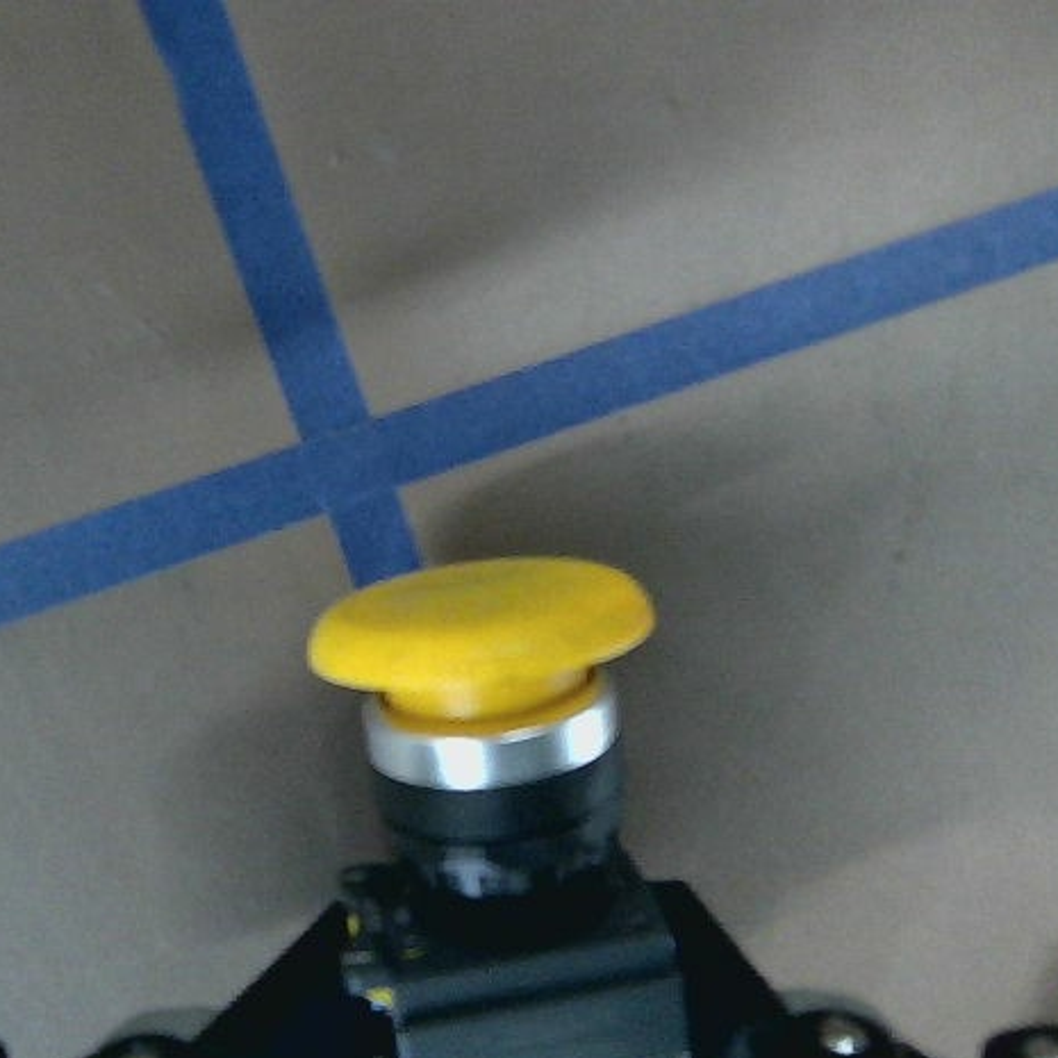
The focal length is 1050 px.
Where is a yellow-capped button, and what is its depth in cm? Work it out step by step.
Position in the image: (497, 638)
Edge pixels: (310, 658), (651, 624)
Span in pixels = √((651 − 310)² + (658 − 624)²) = 343 px
Actual span ≈ 4.2 cm
Distance = focal length × actual span / span in pixels = 1050 × 4.2 / 343 = 12.9 cm
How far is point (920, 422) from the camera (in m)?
0.16
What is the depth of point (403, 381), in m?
0.15
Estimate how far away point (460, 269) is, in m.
0.15
